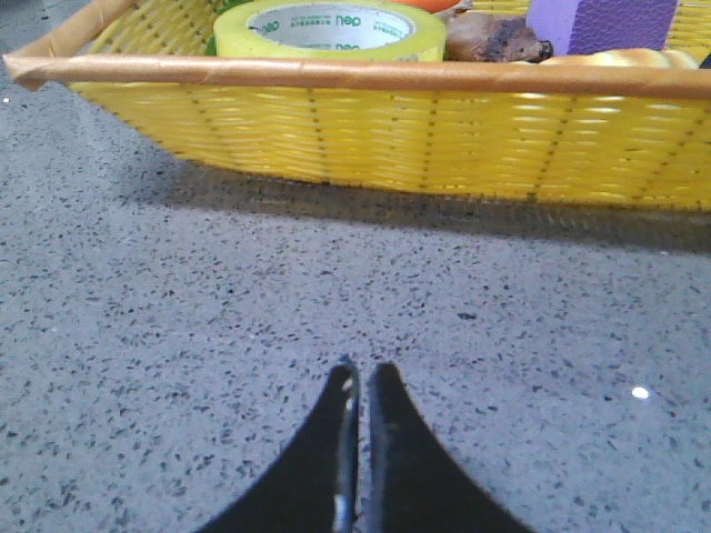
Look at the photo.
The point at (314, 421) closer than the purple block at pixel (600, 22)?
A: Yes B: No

A

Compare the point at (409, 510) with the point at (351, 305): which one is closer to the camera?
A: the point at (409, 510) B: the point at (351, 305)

A

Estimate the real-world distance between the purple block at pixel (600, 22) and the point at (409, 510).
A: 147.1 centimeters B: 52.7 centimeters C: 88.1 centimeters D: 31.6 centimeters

D

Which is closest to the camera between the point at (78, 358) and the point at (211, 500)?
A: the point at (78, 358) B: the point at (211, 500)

B

